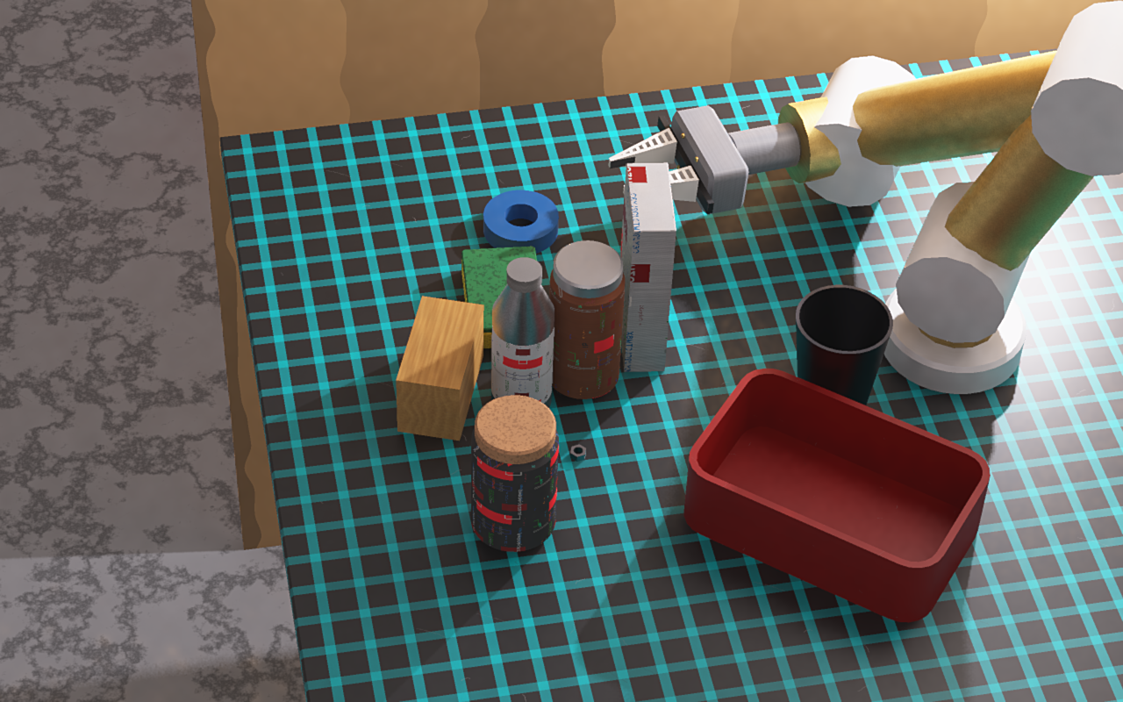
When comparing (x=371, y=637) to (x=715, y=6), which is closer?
(x=371, y=637)

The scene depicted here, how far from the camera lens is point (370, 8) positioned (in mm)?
2588

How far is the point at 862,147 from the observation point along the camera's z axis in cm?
235.1

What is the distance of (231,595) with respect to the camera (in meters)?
3.10

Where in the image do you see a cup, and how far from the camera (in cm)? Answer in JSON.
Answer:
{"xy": [841, 340], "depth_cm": 224.9}

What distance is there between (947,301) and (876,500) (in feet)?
0.61

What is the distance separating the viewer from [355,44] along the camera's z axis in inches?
103.03

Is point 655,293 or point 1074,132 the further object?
point 655,293

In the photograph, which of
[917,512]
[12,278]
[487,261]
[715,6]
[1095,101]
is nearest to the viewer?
[1095,101]

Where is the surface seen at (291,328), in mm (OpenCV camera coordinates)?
(-246, -20, 2314)

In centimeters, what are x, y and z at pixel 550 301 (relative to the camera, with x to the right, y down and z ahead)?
(-0.9, -4.3, 217.8)

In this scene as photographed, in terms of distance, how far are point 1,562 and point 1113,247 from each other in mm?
1452

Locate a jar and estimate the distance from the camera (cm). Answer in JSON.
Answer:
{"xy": [587, 318], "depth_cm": 218.2}

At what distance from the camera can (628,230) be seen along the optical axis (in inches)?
87.06

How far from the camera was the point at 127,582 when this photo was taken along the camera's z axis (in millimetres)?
3109

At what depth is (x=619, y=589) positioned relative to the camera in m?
2.11

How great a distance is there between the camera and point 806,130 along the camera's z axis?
7.737ft

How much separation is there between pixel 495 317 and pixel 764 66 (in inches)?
27.48

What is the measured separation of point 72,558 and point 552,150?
0.98 meters
